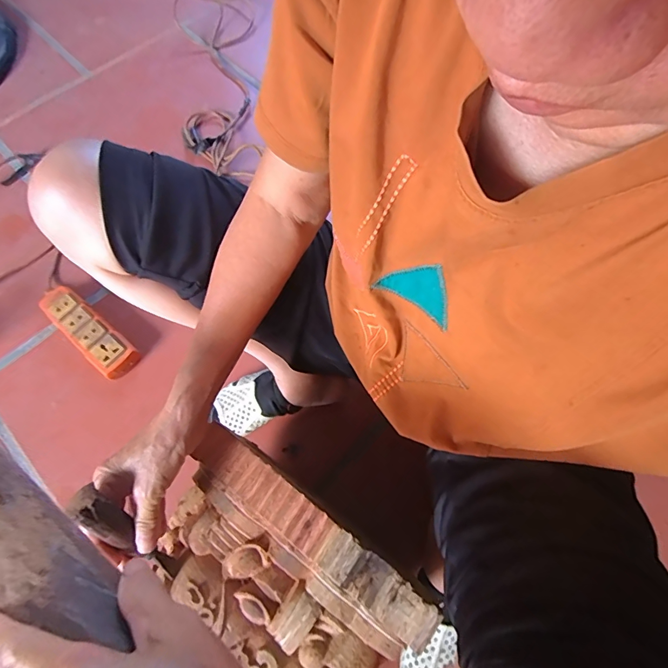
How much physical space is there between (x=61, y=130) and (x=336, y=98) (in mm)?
967

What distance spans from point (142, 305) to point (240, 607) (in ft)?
1.015

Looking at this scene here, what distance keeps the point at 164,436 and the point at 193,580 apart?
0.525 feet

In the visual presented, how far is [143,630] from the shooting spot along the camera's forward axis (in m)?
0.194

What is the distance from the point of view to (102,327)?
2.211 feet

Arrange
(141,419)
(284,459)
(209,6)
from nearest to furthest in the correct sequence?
1. (284,459)
2. (141,419)
3. (209,6)

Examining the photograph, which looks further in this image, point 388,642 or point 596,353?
point 388,642

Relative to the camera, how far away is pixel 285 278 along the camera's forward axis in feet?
1.301

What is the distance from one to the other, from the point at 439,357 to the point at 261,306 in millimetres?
170

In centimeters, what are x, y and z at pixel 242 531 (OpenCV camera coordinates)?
(-9.2, 19.8, 41.0)

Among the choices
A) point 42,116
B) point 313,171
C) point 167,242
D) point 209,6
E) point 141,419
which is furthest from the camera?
point 209,6

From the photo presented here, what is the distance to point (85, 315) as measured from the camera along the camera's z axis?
688mm

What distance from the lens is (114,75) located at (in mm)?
966

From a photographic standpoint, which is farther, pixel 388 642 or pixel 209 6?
pixel 209 6

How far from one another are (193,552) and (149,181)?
0.367m

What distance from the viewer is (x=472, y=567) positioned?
0.295 meters

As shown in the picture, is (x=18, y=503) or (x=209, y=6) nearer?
(x=18, y=503)

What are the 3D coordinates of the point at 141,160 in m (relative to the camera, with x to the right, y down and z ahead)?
(-0.178, -0.161, 0.379)

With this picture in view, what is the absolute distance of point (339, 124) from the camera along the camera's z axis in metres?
0.237

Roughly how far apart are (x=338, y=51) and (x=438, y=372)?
234 mm

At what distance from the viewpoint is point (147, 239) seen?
1.194 feet

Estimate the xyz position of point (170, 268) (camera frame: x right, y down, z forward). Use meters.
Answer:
(-0.151, -0.060, 0.376)

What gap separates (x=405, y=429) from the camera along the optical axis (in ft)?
1.178
